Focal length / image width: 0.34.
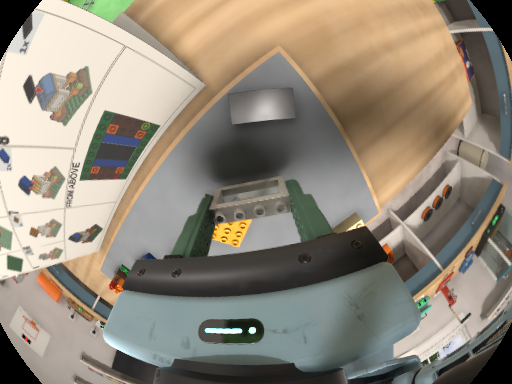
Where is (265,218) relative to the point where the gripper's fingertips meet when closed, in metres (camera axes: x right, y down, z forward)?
(0.017, 0.029, 0.067)

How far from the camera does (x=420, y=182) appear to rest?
1.073 metres

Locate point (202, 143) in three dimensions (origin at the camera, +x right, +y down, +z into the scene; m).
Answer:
(-0.057, -0.052, 0.174)

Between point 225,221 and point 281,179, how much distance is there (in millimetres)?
62

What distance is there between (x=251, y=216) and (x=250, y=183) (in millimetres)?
37

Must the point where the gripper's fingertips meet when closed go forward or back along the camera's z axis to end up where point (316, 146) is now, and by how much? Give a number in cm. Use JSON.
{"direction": "forward", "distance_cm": 2.5}

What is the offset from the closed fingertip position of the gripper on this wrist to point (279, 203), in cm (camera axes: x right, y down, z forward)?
(2.2, 0.4, -2.6)

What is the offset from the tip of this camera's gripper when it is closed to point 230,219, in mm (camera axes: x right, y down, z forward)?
(-16, 17, -15)

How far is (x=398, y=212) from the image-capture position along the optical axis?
1212 mm

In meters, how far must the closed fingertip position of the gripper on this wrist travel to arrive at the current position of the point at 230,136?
0.069

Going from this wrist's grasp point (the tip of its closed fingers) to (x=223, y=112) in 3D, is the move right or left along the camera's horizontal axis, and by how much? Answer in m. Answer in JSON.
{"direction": "left", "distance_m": 0.028}

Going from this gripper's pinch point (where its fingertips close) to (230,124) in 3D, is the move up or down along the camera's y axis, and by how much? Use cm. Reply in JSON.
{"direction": "up", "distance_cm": 7.4}

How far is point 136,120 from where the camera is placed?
12.8 cm

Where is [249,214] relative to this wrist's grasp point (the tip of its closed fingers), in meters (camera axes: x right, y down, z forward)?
(0.000, 0.013, -0.017)

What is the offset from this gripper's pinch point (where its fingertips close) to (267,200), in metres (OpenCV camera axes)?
(0.014, 0.001, -0.023)

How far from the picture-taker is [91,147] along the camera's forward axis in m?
0.107

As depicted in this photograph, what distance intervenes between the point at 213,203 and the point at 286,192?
60 millimetres

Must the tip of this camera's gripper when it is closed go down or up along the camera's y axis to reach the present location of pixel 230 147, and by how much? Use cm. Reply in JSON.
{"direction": "up", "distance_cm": 5.2}

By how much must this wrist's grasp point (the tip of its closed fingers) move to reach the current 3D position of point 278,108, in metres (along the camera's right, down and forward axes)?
(0.027, -0.086, 0.001)

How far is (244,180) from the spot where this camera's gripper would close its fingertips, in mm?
46
